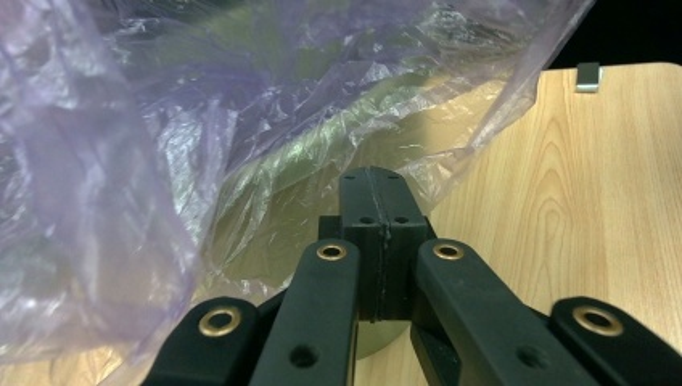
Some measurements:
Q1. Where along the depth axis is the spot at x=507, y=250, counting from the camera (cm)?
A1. The camera is 28.1 cm from the spot at x=507, y=250.

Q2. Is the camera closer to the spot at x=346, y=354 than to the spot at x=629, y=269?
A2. Yes

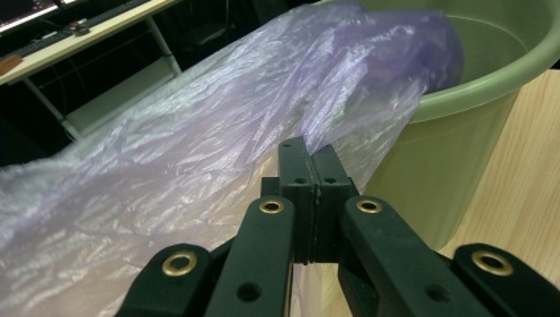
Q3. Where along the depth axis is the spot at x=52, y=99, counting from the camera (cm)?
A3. The camera is 160.7 cm from the spot at x=52, y=99.

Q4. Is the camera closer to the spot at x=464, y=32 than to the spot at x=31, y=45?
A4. Yes

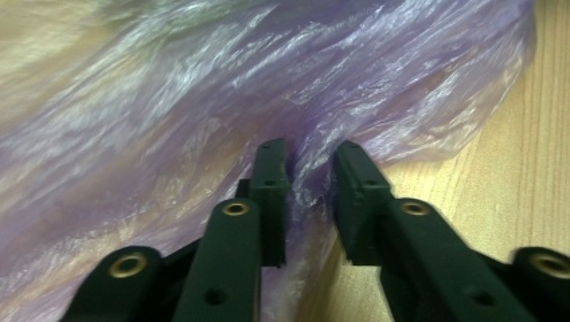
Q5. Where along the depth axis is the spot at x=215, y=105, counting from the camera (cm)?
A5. The camera is 12.4 cm from the spot at x=215, y=105.

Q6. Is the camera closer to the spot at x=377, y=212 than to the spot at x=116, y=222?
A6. Yes

